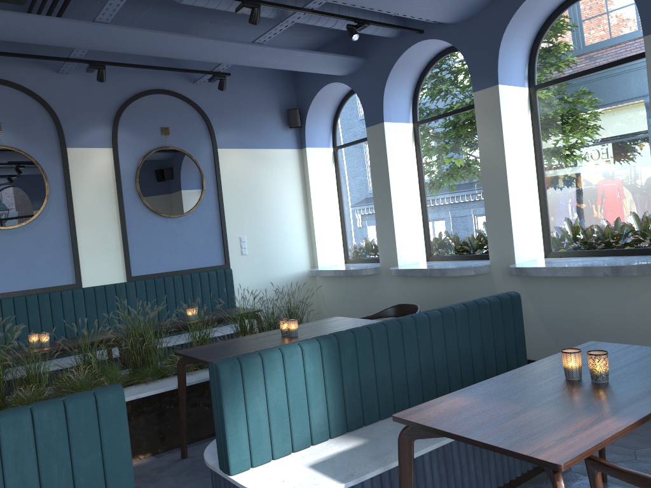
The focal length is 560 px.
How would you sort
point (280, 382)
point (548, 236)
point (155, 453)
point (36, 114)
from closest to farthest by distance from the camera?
point (280, 382)
point (155, 453)
point (548, 236)
point (36, 114)

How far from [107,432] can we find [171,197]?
4.88m

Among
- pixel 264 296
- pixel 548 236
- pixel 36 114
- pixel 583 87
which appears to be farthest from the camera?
pixel 264 296

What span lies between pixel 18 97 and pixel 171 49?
1794mm

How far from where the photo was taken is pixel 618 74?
15.9ft

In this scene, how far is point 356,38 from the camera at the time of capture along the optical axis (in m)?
5.39

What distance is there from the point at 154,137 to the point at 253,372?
484cm

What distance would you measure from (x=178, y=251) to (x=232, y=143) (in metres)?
1.59

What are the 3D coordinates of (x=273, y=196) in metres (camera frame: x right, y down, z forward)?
(-0.70, -0.65, 7.62)

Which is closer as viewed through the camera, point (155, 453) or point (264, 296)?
point (155, 453)

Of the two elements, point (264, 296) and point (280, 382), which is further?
point (264, 296)

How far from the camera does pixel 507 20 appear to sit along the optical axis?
5110 mm

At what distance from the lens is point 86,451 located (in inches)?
83.4

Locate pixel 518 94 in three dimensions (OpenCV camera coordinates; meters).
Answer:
(1.86, -1.44, 5.42)

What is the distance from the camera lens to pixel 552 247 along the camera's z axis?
5509mm

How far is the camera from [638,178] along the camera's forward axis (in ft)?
15.7

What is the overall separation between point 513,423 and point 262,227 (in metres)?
5.82

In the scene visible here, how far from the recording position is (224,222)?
714 cm

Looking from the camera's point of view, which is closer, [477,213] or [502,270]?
[502,270]

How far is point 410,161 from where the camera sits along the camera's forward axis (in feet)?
22.2

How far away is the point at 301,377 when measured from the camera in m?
2.69

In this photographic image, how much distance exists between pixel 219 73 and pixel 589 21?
3.94 m

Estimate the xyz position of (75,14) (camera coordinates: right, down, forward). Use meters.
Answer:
(-2.49, -2.29, 5.63)
